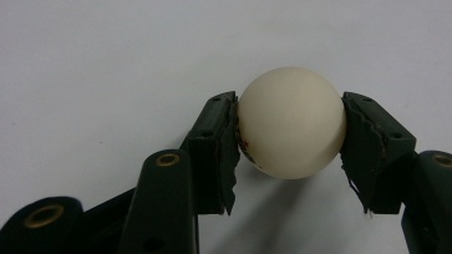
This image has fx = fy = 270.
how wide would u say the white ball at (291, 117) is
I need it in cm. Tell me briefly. From the image, the width of the white ball at (291, 117) is estimated at 3.5 centimetres.
